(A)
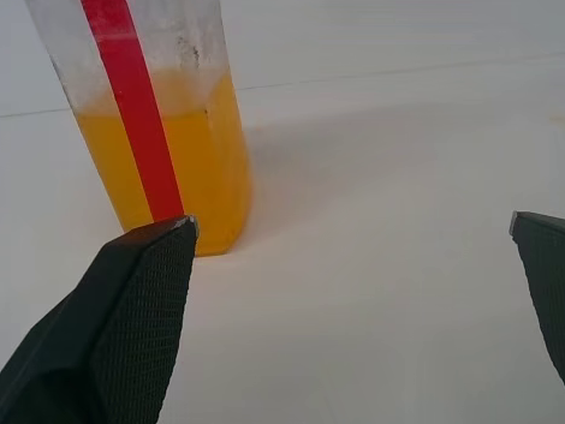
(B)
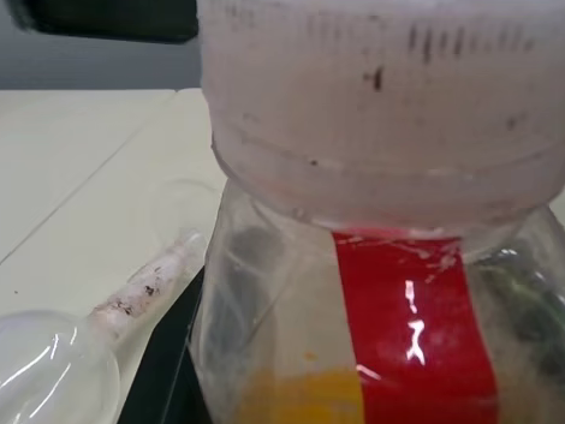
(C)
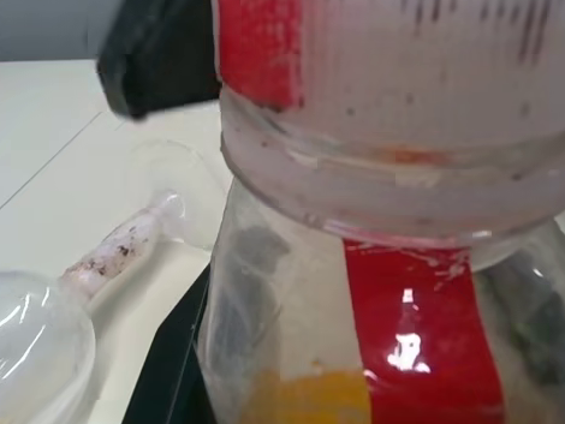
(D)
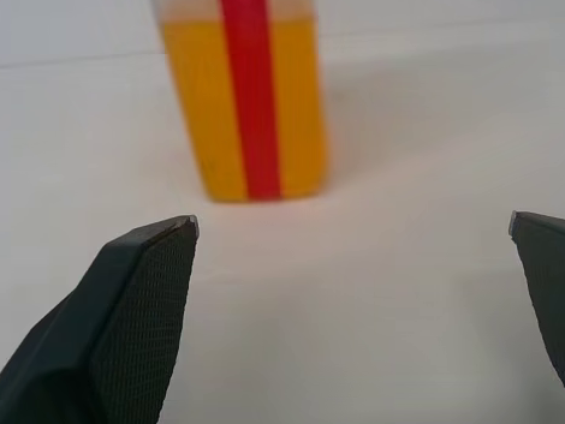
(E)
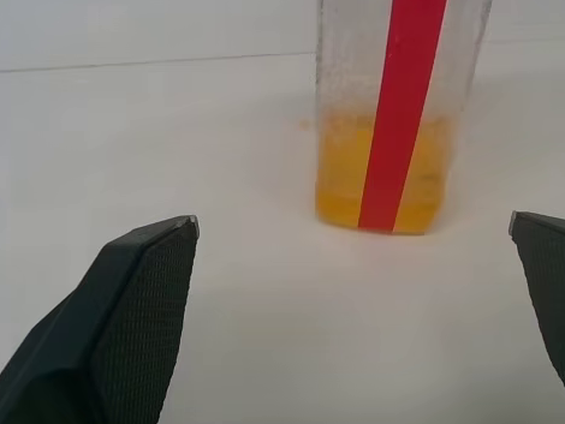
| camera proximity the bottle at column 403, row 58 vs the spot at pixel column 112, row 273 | the spot at pixel column 112, row 273 |
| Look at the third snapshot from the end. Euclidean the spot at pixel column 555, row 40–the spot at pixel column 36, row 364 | 20.5 cm |
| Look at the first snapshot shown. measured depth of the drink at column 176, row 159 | 16.1 cm |
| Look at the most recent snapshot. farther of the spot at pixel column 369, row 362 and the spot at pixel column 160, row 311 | the spot at pixel column 369, row 362 |
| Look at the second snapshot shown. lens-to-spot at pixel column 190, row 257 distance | 28.0 cm |
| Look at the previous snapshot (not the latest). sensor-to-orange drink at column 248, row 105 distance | 14.1 cm |
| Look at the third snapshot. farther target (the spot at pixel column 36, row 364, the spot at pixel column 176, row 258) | the spot at pixel column 176, row 258 |
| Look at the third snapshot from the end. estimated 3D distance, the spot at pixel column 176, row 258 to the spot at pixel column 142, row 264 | 1.9 cm |
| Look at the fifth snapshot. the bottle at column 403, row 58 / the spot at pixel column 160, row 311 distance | 8.6 cm |
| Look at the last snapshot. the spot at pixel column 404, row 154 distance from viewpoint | 13.9 cm |
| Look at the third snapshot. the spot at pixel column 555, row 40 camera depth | 5.7 cm |
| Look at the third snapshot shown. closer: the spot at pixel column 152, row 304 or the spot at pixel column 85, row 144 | the spot at pixel column 152, row 304 |
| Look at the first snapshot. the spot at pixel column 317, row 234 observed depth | 19.2 cm |
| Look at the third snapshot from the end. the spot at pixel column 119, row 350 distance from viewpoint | 23.5 cm |
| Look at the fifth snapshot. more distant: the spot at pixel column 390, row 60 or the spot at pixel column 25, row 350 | the spot at pixel column 390, row 60 |
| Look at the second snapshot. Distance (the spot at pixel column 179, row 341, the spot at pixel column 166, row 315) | 0.7 cm |
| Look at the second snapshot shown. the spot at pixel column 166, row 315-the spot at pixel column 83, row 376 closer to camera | the spot at pixel column 166, row 315 |
